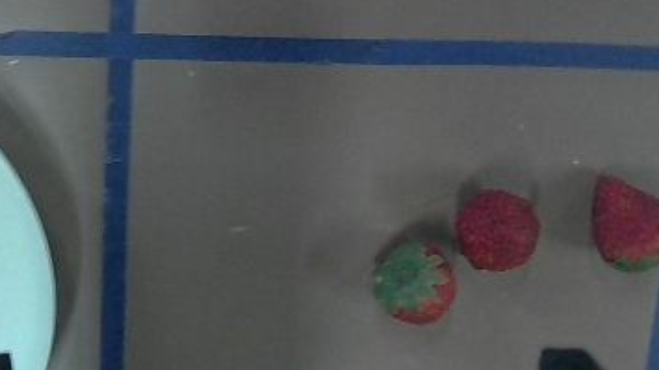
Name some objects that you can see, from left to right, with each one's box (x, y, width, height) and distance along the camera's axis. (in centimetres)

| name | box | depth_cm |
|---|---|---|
| red strawberry | [373, 242, 84, 82] | 33.6 |
| red strawberry | [457, 190, 83, 81] | 33.4 |

